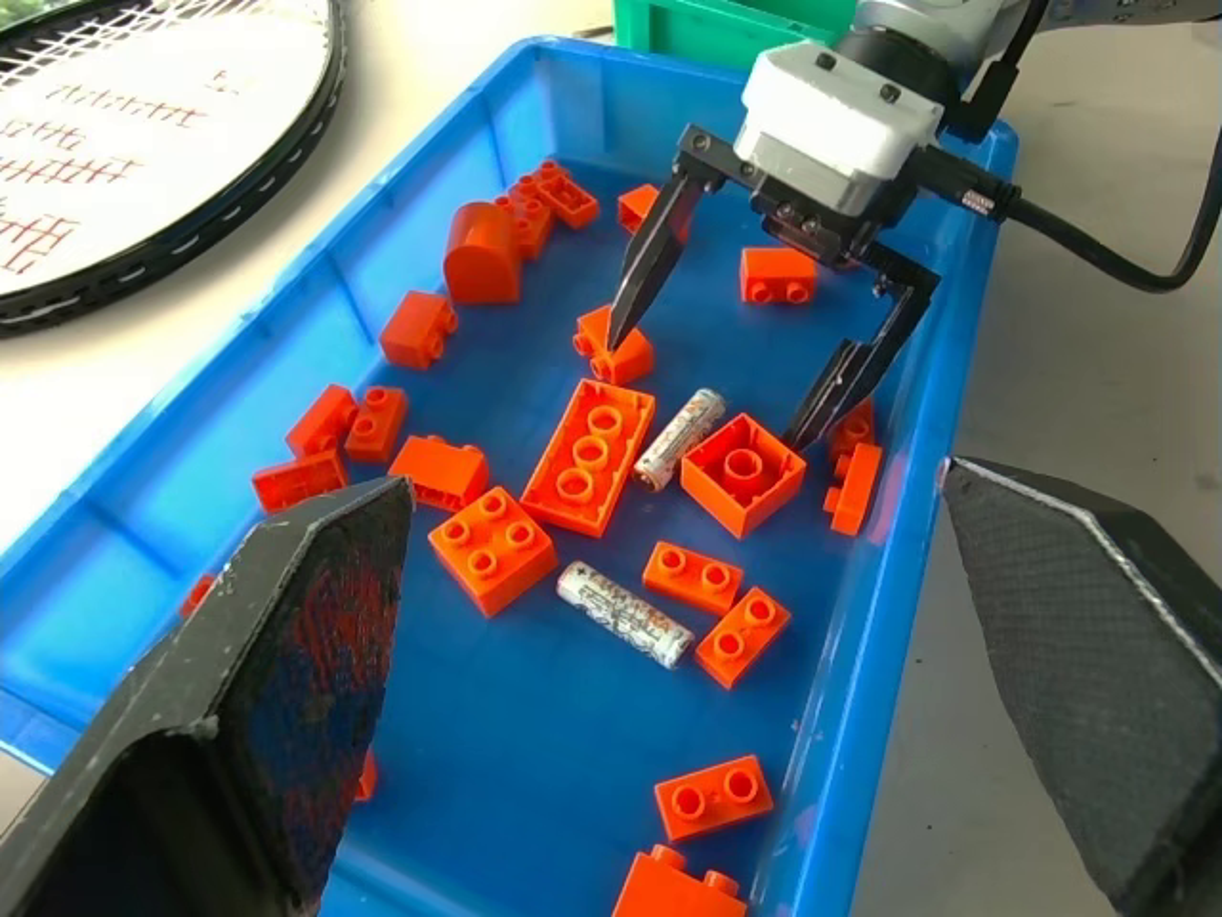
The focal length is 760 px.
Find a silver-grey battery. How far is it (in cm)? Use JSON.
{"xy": [583, 587], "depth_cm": 23.8}
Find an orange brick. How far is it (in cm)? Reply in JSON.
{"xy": [493, 549], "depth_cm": 24.4}
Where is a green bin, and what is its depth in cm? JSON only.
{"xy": [728, 33], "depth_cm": 34.3}
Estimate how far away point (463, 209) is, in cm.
31.8
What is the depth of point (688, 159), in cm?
25.3
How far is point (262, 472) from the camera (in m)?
0.26
